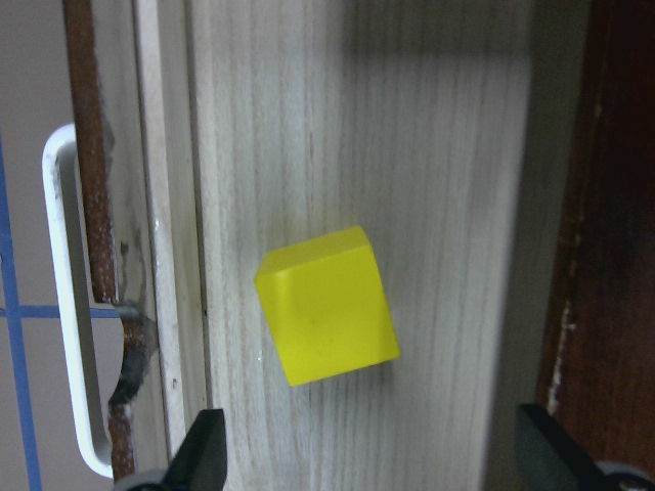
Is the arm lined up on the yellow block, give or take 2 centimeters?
nope
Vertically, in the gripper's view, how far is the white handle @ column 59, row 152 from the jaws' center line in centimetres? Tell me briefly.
Moving 9.2 centimeters up aligns it.
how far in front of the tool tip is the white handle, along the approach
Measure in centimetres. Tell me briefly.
4.3 centimeters or so.
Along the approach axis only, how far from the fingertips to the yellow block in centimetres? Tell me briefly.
Something like 3.5 centimeters.
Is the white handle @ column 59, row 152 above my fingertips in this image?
Yep.
